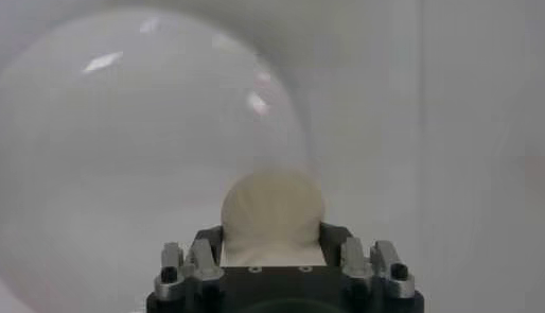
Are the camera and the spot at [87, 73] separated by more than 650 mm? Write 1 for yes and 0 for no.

0

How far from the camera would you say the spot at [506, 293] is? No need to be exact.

513 mm

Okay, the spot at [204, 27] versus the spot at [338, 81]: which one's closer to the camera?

The spot at [204, 27]

